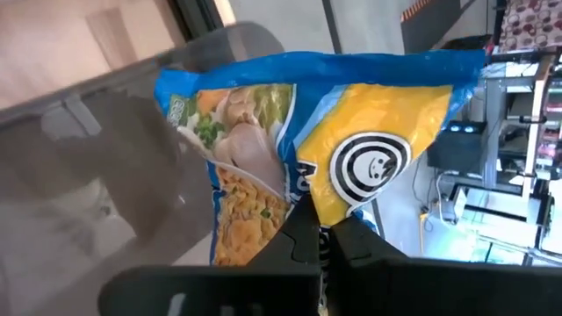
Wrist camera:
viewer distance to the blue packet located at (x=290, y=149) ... 94 millimeters
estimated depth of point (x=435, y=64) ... 85 millimeters
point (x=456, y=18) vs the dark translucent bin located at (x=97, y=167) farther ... Point (x=456, y=18)
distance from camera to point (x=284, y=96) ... 100 millimeters
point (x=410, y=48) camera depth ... 2161 millimeters
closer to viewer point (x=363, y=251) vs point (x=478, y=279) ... Point (x=478, y=279)
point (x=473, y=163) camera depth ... 2550 millimeters
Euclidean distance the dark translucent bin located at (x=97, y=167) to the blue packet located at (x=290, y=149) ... 123 millimeters
